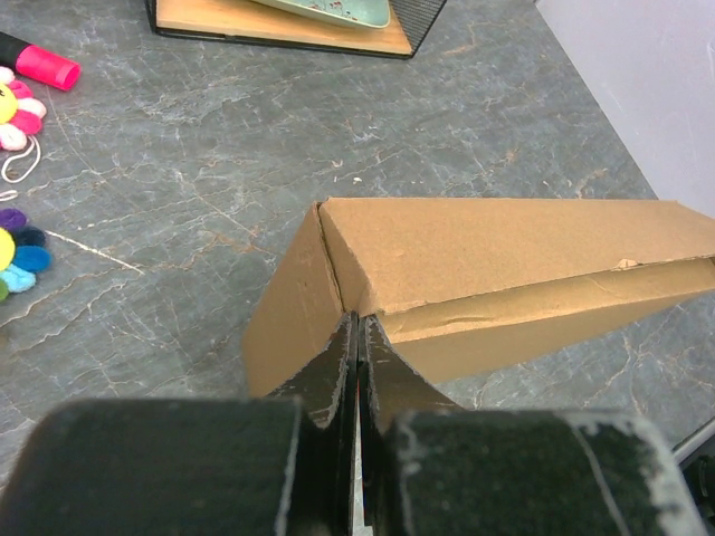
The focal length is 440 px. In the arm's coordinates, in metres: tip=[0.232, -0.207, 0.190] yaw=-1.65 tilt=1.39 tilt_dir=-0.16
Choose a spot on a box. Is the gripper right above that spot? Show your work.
Box: pixel (477, 285)
Spot straight below the gripper: (358, 324)
Offset right in the picture ≈ 0.040 m
Offset up in the picture ≈ 0.015 m
Picture right, in the arm's axes = (cos(yaw), sin(yaw)) = (cos(-1.65), sin(-1.65)) = (-0.079, -0.997)
Picture up, in the arm's axes = (-sin(yaw), cos(yaw)) = (0.997, -0.079)
Move = offset right · picture right + offset up · picture up = 0.040 · (-0.079, -0.997) + 0.015 · (0.997, -0.079) = (0.012, -0.041) m
New position = tip + move = (0.232, -0.207) + (0.012, -0.041) = (0.244, -0.248) m
Length of the move = √(0.012² + (-0.041)²) = 0.043 m
Lined up (within 0.02 m)? 0.043 ≥ 0.02, so no
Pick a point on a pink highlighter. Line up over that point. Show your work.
Pink highlighter: pixel (24, 56)
Spot straight below the gripper: (358, 324)
Offset right in the picture ≈ -0.202 m
Offset up in the picture ≈ 0.239 m
Picture right, in the arm's axes = (cos(yaw), sin(yaw)) = (cos(-1.65), sin(-1.65)) = (-0.079, -0.997)
Picture up, in the arm's axes = (-sin(yaw), cos(yaw)) = (0.997, -0.079)
Move = offset right · picture right + offset up · picture up = -0.202 · (-0.079, -0.997) + 0.239 · (0.997, -0.079) = (0.254, 0.183) m
New position = tip + move = (0.232, -0.207) + (0.254, 0.183) = (0.486, -0.024) m
Length of the move = √(0.254² + 0.183²) = 0.313 m
Lined up before the move (within 0.02 m)? 0.313 ≥ 0.02, so no
